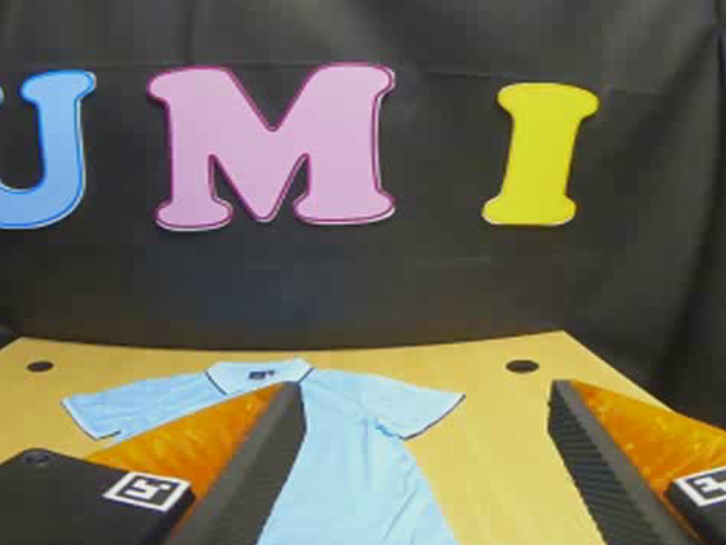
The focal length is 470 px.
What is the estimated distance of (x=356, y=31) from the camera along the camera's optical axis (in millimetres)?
581

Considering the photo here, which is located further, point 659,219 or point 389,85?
point 659,219

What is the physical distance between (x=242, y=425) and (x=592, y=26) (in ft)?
2.605

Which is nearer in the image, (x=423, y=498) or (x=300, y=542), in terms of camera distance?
(x=300, y=542)

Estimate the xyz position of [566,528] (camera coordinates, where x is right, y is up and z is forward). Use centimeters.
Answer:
(19.6, -31.6, 37.4)

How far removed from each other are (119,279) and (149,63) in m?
0.408

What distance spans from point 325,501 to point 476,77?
0.683 metres

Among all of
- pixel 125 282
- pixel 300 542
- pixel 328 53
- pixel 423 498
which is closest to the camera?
pixel 300 542

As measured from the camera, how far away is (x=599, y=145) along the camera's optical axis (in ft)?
2.274

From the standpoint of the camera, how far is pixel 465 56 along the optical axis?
1.997 feet

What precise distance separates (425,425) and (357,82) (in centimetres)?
56.2

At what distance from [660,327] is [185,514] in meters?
0.977

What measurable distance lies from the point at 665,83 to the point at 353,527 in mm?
887

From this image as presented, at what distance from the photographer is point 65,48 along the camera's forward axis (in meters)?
0.516

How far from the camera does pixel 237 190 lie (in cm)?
67.5

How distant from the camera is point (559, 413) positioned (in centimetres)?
13.0

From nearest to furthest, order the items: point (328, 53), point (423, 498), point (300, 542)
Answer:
point (300, 542) < point (423, 498) < point (328, 53)

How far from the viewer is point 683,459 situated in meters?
0.080

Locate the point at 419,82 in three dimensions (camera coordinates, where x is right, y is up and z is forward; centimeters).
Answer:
(7.7, 31.2, 62.5)

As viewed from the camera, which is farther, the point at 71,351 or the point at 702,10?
the point at 71,351

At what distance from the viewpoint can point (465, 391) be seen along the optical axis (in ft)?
2.335

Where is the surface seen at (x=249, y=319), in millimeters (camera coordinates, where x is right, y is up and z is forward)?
(-201, -97, 808)

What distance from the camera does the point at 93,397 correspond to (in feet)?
2.095
